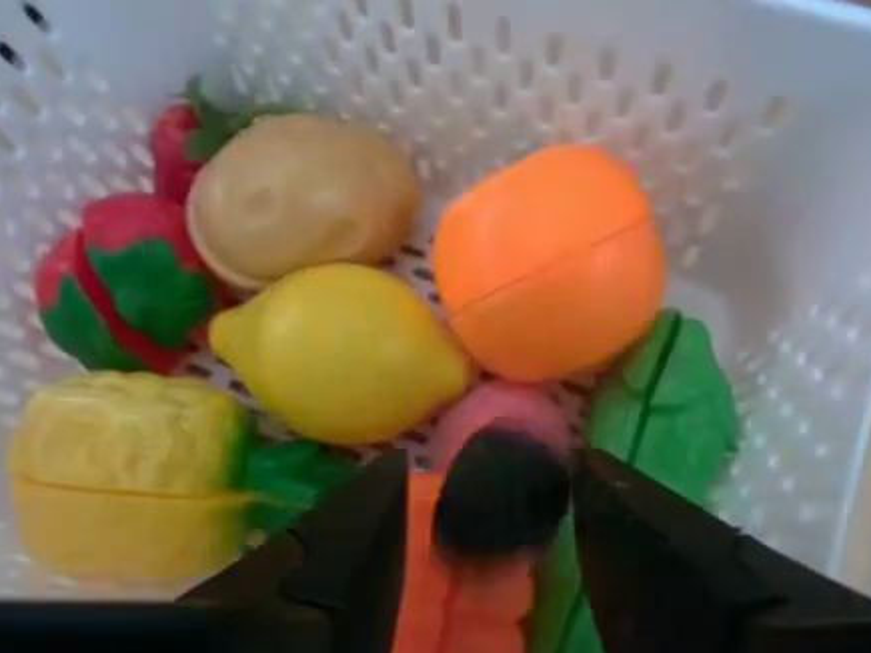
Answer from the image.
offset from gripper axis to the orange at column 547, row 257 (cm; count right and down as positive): [1.2, -3.2]
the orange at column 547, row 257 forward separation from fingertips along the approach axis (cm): 3.3
